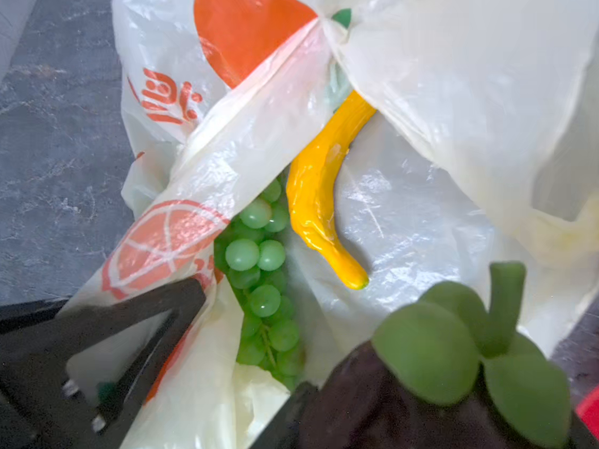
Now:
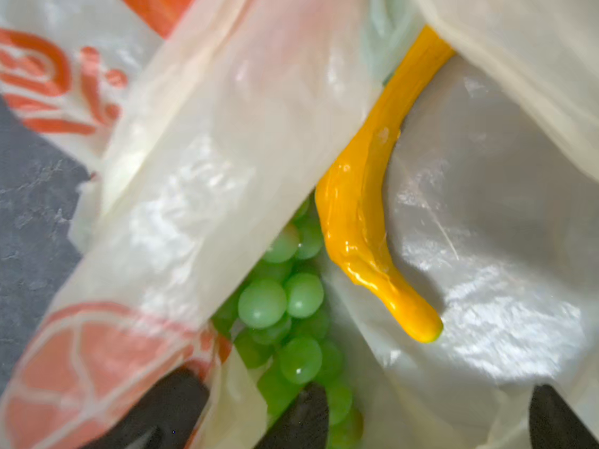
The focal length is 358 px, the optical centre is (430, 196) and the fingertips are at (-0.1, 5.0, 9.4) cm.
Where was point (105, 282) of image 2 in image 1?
[188, 189]
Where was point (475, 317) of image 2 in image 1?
[392, 276]
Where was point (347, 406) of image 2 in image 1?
[295, 339]
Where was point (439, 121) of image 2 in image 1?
[373, 146]
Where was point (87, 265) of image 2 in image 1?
[181, 181]
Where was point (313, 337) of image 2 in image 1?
[274, 286]
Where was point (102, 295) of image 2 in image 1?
[185, 196]
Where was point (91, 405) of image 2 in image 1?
[167, 254]
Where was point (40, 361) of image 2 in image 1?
[144, 229]
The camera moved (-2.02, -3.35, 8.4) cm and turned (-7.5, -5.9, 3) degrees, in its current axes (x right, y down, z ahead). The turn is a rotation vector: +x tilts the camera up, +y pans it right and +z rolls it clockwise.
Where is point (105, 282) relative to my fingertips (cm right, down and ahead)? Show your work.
Match in image 1: (188, 189)
Lens distortion: small
Corrected for the turn = (188, 189) rotated by (7.5, 5.9, -3) degrees = (235, 155)
Parallax in x = 235 - 105 = 130 px
Pixels from centre = 235 - 430 = -195 px
Depth = (focal length * move right - pixels from centre * move ahead) / parallax = (358 * (-2.02) - (-195) * 8.4) / 130 = (-723.16 - (-1638)) / 130 = 914.84 / 130 = 7.0 cm
Right of the camera = (x - centre x) * depth / focal length = (105 - 430) * 7.0 / 358 = -6.4 cm
Down from the camera = (y - centre y) * depth / focal length = (282 - 196) * 7.0 / 358 = 1.7 cm
Offset = (right, down, depth) - fingertips = (-6.4, 1.7, 7.0) - (-0.1, 5.0, 9.4) = (-6.3, -3.3, -2.4) cm
Between the fingers? no
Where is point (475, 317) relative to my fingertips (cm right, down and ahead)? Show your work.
Match in image 1: (392, 276)
Lens distortion: small
Corrected for the turn = (392, 276) rotated by (7.5, 5.9, -3) degrees = (432, 229)
Parallax in y = 229 - 317 = -88 px
Pixels from centre = 229 - 196 = 33 px
Depth = (focal length * move down - pixels from centre * move ahead) / parallax = (358 * (-3.35) - 33 * 8.4) / (-88) = (-1199.3 - 277.2) / (-88) = -1476.5 / (-88) = 16.8 cm
Right of the camera ≈ 2.1 cm
Down from the camera ≈ 5.3 cm
Offset = (right, down, depth) - fingertips = (2.1, 5.3, 16.8) - (-0.1, 5.0, 9.4) = (2.2, 0.3, 7.4) cm
Between the fingers? no
